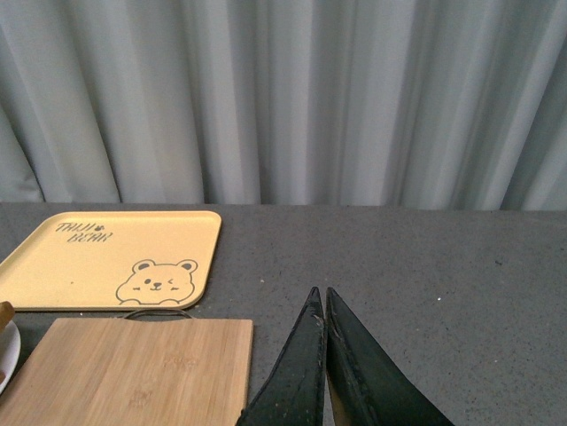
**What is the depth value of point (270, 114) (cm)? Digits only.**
63.0

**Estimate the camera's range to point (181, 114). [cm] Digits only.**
59.3

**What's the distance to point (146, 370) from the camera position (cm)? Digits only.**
36.3

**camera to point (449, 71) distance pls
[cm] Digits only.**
57.0

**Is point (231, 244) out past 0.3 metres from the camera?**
yep

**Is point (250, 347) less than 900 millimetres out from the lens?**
yep

